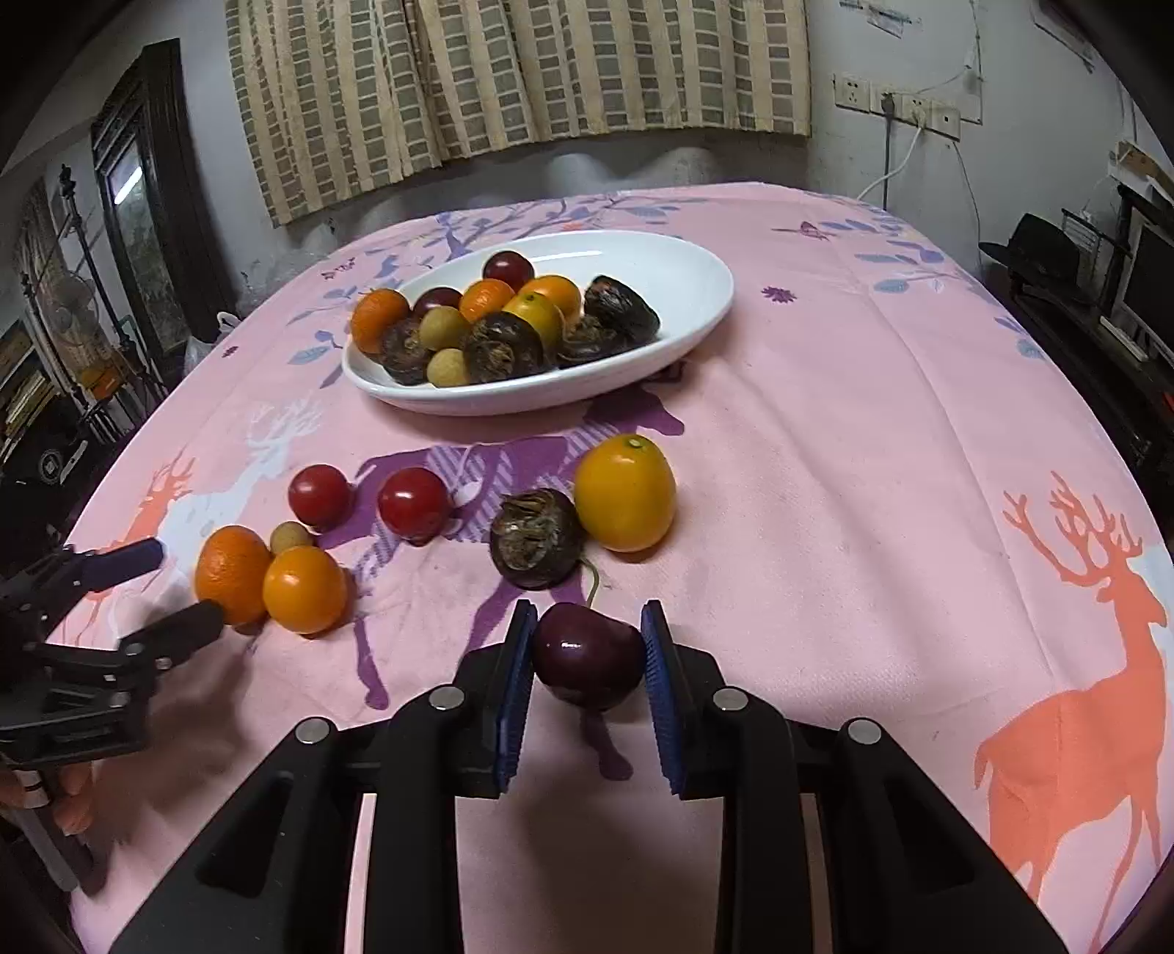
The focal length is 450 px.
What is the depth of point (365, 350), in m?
0.258
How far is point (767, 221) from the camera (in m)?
0.413
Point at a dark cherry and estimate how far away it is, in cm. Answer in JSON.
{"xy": [587, 660], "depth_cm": 10.3}
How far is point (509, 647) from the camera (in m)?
0.094
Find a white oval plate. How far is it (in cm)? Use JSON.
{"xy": [698, 293], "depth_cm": 26.7}
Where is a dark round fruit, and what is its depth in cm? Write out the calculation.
Location: (536, 539)
Endpoints: (526, 491), (548, 588)
Span in pixels = √((548 - 526)² + (588 - 491)²) = 99 px
Physical span ≈ 3.6 cm
Distance = focal length · physical span / span in pixels = 450 · 3.6 / 99 = 16.4 cm
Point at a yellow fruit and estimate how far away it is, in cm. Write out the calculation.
Location: (624, 492)
Endpoints: (607, 439), (644, 551)
Span in pixels = √((644 - 607)² + (551 - 439)²) = 118 px
Physical span ≈ 3.9 cm
Distance = focal length · physical span / span in pixels = 450 · 3.9 / 118 = 14.9 cm
